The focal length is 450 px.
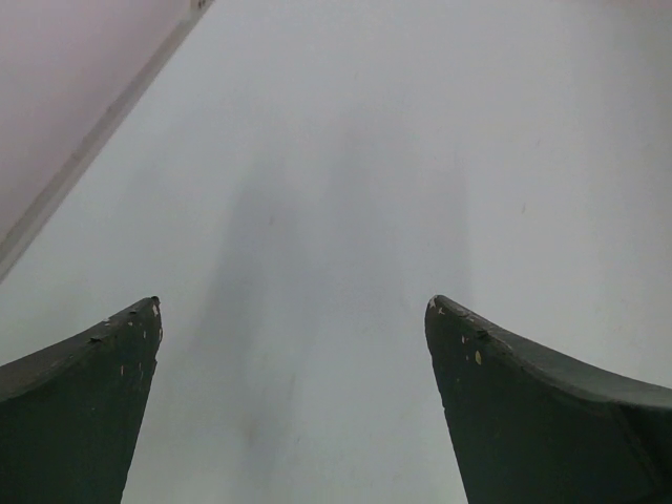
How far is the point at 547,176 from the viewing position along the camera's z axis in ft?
1.045

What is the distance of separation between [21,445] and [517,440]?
91 millimetres

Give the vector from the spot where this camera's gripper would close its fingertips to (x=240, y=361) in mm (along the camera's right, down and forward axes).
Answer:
(-35, 38, 83)

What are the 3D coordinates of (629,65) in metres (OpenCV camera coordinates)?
(0.247, -0.157, 0.400)

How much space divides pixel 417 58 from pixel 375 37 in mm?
49

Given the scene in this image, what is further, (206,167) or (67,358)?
(206,167)

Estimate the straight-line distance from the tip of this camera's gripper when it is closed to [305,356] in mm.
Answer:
93

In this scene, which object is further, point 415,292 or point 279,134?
point 279,134

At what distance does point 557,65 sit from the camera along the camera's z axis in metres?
0.398

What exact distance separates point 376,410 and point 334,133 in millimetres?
203

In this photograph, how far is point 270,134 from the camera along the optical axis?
1.097 feet

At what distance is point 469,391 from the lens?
0.116m

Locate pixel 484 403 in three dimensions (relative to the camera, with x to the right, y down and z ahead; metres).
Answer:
(0.034, 0.035, 0.107)

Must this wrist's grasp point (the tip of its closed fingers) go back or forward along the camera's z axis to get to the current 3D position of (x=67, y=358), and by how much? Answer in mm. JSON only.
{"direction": "back", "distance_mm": 59}

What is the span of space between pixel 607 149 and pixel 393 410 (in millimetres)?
251

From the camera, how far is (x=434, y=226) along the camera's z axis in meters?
0.290

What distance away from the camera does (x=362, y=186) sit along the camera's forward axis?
1.010 feet

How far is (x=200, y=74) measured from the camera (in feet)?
1.244

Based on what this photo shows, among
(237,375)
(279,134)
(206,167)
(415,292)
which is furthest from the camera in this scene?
(279,134)

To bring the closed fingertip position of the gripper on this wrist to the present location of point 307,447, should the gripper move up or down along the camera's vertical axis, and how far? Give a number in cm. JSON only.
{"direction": "down", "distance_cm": 7.2}

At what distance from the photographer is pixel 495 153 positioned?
0.330 m

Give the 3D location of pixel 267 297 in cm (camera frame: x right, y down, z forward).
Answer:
(-3.9, 2.6, 25.5)

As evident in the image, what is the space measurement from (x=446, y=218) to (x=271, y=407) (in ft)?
0.522

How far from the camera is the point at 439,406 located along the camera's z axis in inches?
8.81

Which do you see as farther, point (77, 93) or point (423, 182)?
point (77, 93)

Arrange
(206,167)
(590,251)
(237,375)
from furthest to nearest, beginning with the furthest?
(206,167) > (590,251) > (237,375)

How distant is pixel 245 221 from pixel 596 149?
0.834ft
